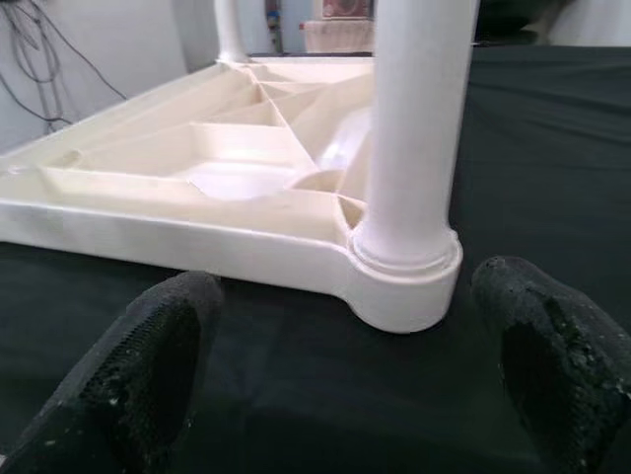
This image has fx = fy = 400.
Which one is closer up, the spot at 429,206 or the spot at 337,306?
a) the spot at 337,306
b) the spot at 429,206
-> b
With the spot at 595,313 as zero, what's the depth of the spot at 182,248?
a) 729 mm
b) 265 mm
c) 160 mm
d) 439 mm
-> c
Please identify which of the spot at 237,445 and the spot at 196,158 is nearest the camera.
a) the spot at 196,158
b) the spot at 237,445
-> b
